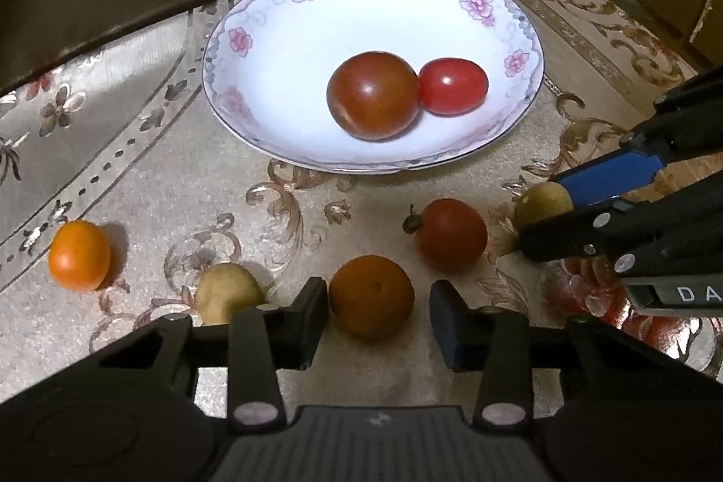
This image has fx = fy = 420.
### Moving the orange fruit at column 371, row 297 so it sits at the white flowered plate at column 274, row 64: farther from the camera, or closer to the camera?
Farther

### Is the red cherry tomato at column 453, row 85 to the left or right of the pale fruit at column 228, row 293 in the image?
Right

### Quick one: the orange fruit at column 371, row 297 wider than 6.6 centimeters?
No

